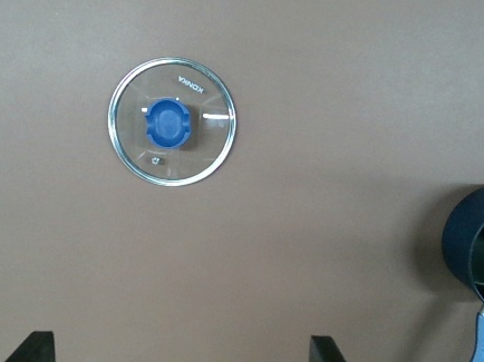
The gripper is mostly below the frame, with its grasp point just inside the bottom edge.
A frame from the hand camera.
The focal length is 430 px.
Operator: How far past the fingertips, in the pointing direction, is the blue knob at x=167, y=115?
(1) 38.4 centimeters
(2) 10.1 centimeters
(3) 19.7 centimeters
(4) 75.0 centimeters
Robot: (1) 38.4 centimeters
Operator: To get the blue knob at x=167, y=115 straight ahead of the gripper, up or down in its camera view?
(1) up
(2) down
Robot: (1) up
Operator: sideways offset the blue knob at x=167, y=115 vs gripper
(1) right: 4.2 centimeters
(2) left: 4.2 centimeters
Robot: (2) left: 4.2 centimeters
